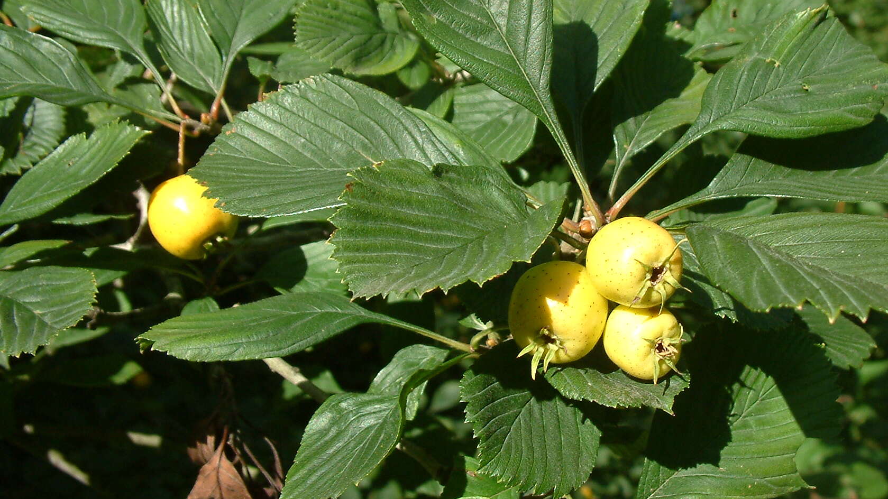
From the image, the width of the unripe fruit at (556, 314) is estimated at 18 millimetres.
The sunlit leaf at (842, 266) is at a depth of 180 millimetres.
